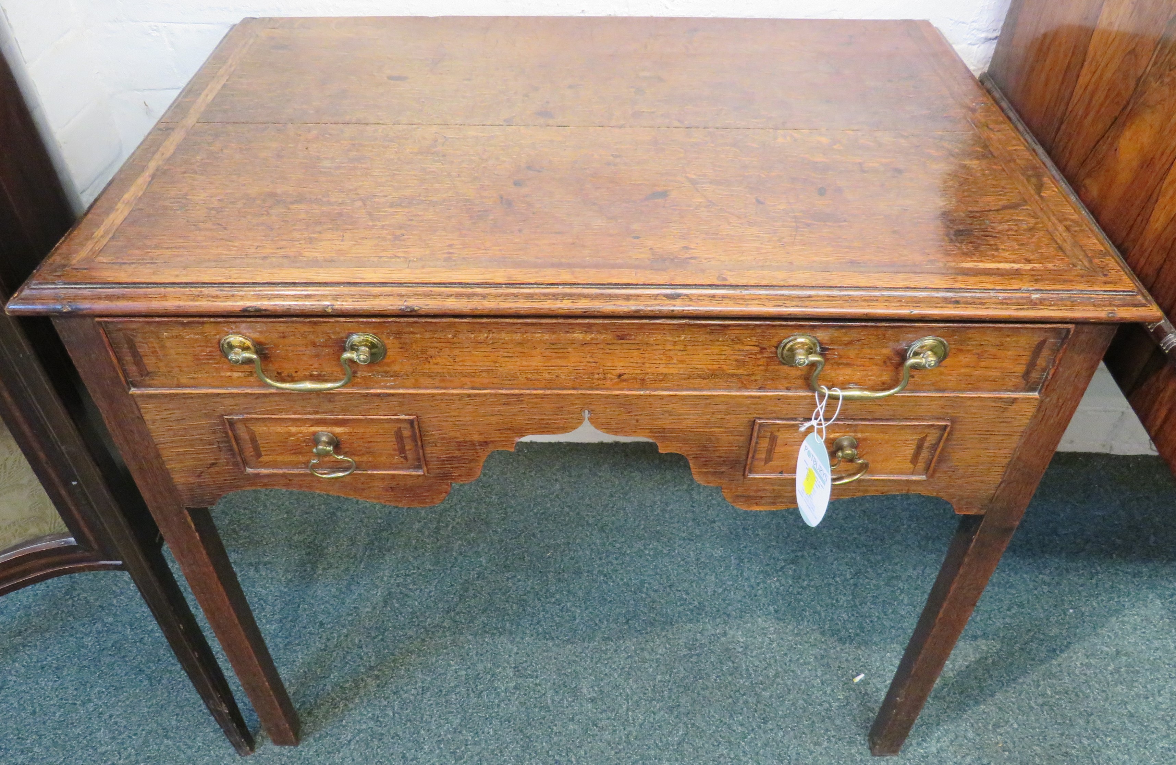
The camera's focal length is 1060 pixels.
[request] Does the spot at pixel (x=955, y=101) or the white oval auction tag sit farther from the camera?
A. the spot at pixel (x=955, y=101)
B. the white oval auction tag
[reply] A.
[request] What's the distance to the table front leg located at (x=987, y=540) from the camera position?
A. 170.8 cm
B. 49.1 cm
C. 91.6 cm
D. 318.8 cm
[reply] C.
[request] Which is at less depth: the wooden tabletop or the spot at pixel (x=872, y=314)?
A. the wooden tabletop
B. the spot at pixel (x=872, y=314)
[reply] B.
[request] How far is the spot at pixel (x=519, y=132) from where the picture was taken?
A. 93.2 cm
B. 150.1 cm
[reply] A.
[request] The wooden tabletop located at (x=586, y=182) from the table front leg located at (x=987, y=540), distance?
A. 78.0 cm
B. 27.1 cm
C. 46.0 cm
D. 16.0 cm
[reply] C.
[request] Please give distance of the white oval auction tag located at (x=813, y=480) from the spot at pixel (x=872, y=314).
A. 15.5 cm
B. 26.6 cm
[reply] A.
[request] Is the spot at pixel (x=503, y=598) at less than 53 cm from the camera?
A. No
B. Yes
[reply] A.
